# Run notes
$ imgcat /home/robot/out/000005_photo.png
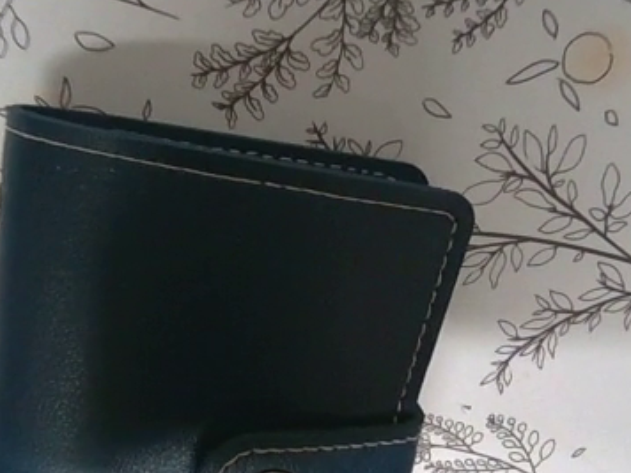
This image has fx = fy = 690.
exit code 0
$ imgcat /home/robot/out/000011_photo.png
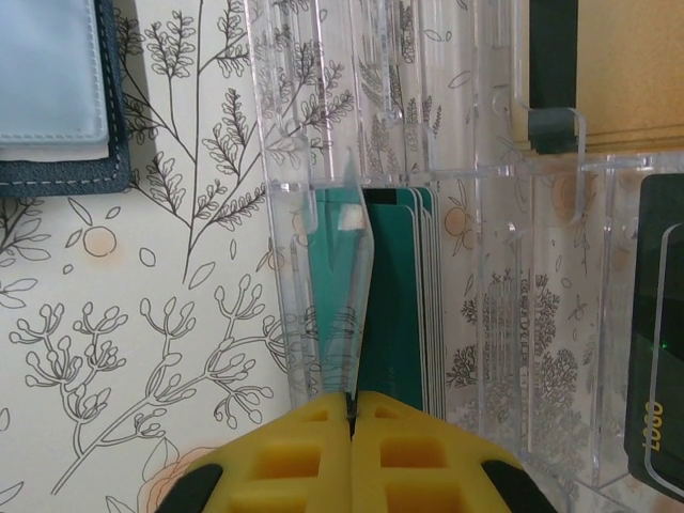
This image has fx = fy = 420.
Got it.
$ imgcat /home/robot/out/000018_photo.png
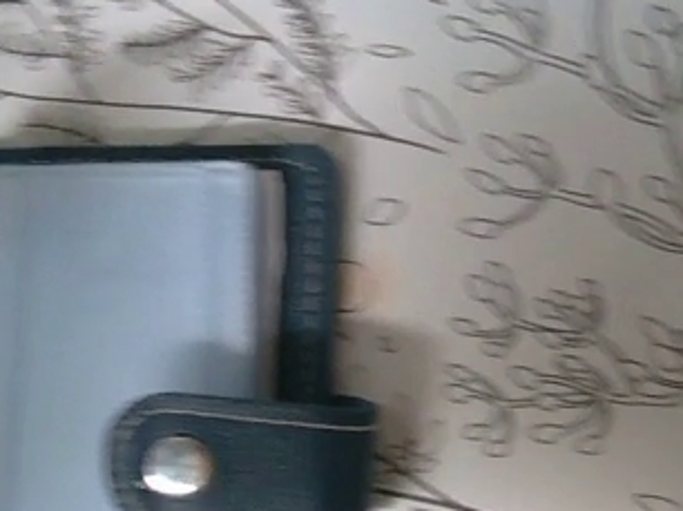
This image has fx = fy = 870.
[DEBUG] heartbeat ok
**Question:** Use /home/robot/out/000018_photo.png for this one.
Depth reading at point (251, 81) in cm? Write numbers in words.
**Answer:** fifteen centimetres

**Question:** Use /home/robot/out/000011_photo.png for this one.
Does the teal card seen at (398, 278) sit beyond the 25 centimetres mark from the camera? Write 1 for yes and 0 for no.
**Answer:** 0

